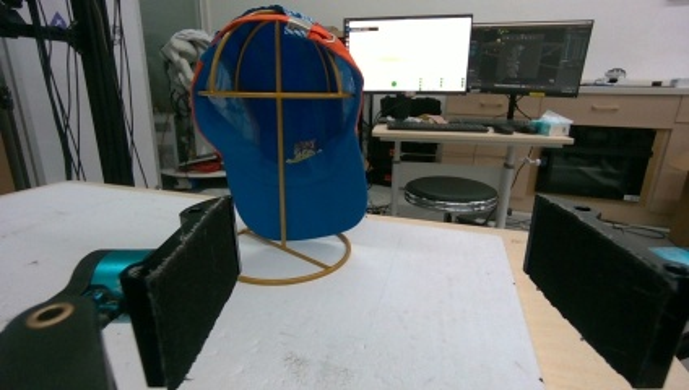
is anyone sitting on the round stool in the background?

no, it's empty

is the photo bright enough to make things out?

yes, it's well lit

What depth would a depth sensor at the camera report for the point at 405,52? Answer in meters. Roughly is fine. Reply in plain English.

I'd say 1.7 meters.

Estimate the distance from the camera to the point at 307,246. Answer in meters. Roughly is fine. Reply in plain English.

Roughly 0.4 meters from the viewpoint.

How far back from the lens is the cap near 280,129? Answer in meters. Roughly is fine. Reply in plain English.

Looks like 0.4 meters.

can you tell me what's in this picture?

a blue and orange cap hangs on a gold wire stand on a white table between two black gripper jaws, with a desk and two monitors behind it.

